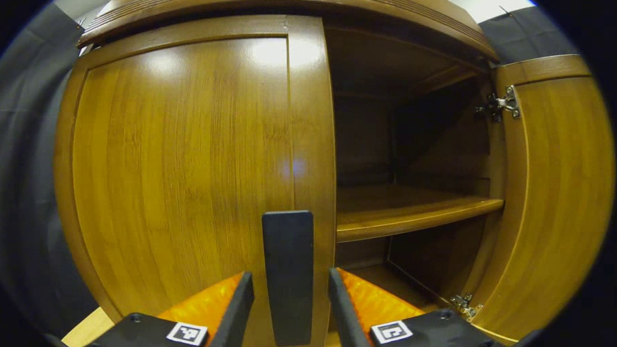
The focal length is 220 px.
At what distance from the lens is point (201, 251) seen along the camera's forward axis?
5.65 inches

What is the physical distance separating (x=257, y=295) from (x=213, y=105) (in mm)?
177

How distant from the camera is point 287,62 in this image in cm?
15.1

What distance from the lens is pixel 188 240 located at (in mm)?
141

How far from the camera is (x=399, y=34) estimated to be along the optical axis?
0.174m

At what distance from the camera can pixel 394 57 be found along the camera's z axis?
24.2 centimetres

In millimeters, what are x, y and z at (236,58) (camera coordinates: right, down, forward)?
(-54, -104, 143)

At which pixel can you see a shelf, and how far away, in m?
(411, 209), 0.225 m

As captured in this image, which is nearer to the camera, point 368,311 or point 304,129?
point 368,311

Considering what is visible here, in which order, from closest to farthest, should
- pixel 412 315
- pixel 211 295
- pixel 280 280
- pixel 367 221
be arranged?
pixel 412 315 → pixel 211 295 → pixel 280 280 → pixel 367 221

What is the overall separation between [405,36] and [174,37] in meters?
0.234

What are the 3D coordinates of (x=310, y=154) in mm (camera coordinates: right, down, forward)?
(2, -15, 156)

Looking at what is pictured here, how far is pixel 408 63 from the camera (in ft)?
0.827

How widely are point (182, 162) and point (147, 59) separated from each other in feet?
0.384

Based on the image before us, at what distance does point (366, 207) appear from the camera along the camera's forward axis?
252 mm

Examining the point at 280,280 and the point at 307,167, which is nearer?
the point at 280,280

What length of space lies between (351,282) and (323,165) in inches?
3.73

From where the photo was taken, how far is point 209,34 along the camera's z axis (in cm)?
13.4
